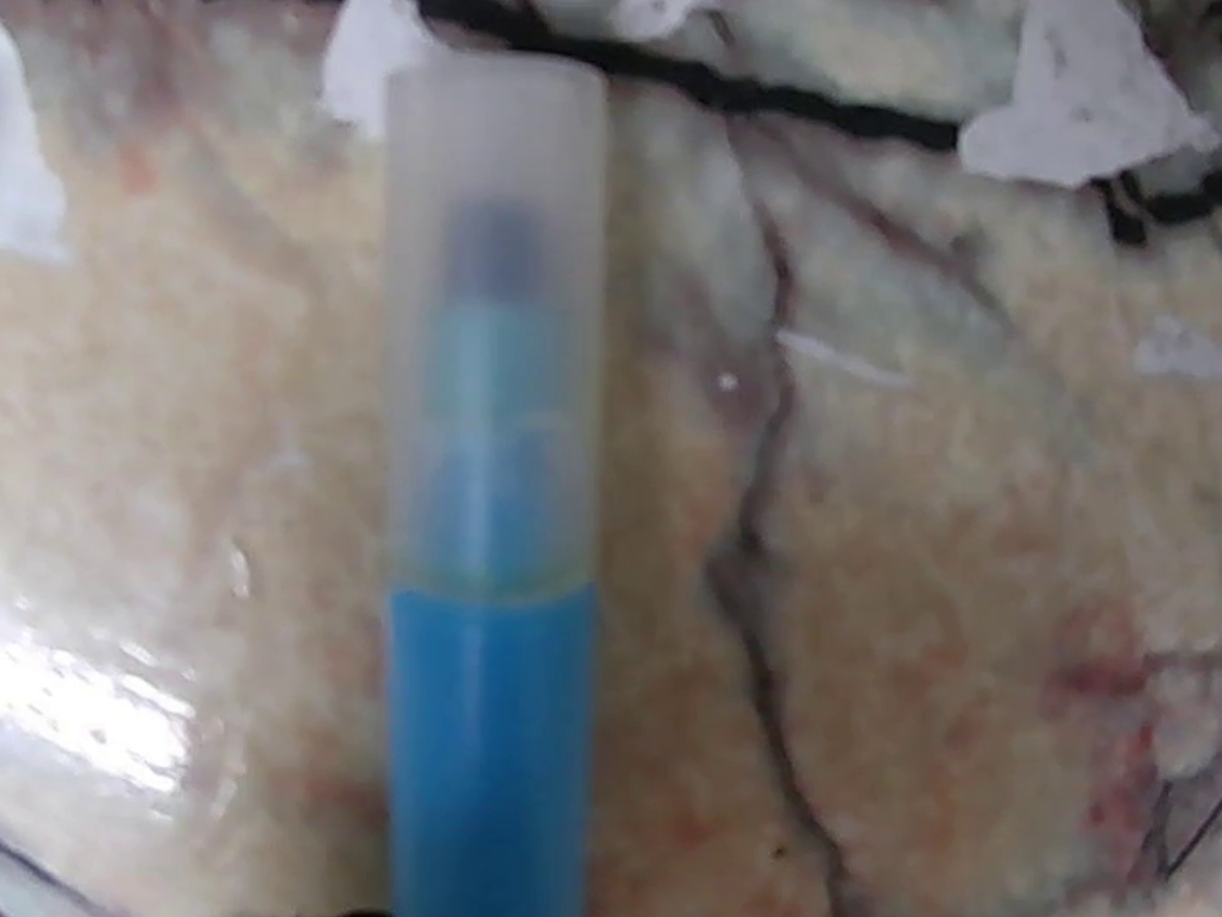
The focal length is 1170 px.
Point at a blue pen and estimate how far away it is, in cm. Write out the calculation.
Pixel: (491, 144)
Opposite edges: (388, 638), (592, 640)
Apparent size = sqrt((592 - 388)**2 + (640 - 638)**2) = 204 px
Actual size ~ 1.4 cm
Depth = focal length * actual size / apparent size = 1170 * 1.4 / 204 = 8.0 cm
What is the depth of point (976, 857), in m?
0.092
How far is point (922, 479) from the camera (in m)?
0.088
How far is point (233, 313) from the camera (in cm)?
8.7
